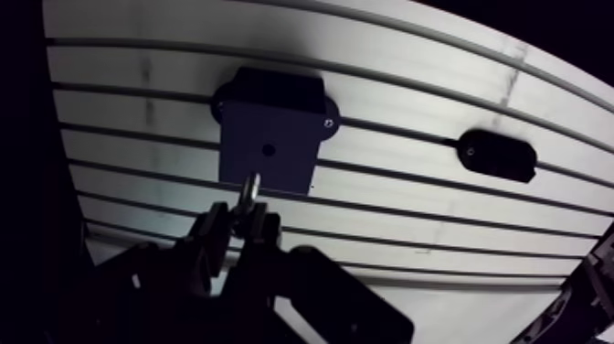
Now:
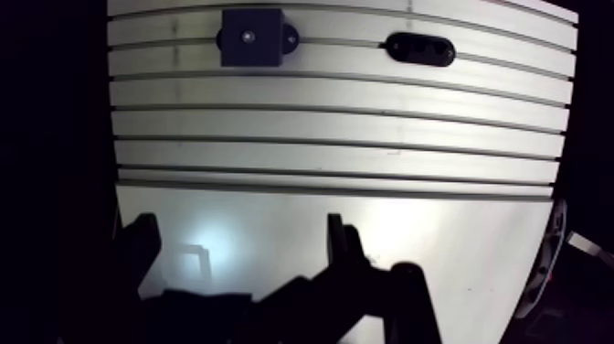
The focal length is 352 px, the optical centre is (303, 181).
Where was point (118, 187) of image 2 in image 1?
[87, 241]
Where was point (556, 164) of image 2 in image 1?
[578, 262]
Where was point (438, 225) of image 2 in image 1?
[443, 309]
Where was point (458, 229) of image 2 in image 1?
[462, 311]
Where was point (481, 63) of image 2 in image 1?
[555, 174]
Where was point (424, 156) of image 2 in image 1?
[453, 256]
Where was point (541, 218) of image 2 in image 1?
[543, 304]
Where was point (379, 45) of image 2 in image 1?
[447, 140]
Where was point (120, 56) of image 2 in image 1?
[70, 98]
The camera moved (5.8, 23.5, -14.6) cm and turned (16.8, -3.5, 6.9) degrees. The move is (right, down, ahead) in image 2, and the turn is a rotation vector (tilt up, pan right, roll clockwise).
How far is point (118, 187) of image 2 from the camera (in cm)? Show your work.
Match in image 1: (87, 241)
Lens distortion: too large to triangulate
Depth ≈ 54.4 cm
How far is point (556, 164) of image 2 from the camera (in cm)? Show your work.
Match in image 1: (578, 262)
Lens distortion: too large to triangulate
Depth ≈ 52.4 cm
